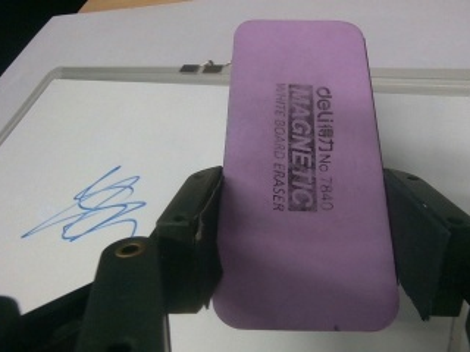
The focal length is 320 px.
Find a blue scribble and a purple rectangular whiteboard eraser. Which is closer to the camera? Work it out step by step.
Blue scribble: at (100, 210), depth: about 22.6 cm
Purple rectangular whiteboard eraser: at (306, 253), depth: about 8.6 cm
Depths: 8.6 < 22.6
Closer: purple rectangular whiteboard eraser
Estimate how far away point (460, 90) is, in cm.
16.6
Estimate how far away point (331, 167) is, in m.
0.094
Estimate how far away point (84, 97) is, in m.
0.313
